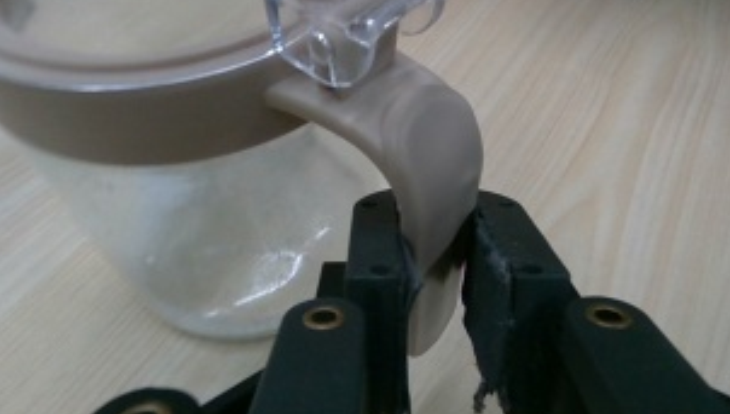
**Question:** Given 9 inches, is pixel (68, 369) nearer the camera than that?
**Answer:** yes

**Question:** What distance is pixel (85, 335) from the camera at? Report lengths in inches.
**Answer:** about 6 inches

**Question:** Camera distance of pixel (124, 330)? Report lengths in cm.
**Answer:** about 15 centimetres

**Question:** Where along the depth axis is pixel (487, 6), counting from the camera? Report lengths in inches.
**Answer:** about 10 inches

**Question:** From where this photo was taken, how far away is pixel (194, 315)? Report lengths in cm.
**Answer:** about 14 centimetres

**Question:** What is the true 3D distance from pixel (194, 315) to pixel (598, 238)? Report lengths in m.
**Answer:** about 0.12 metres

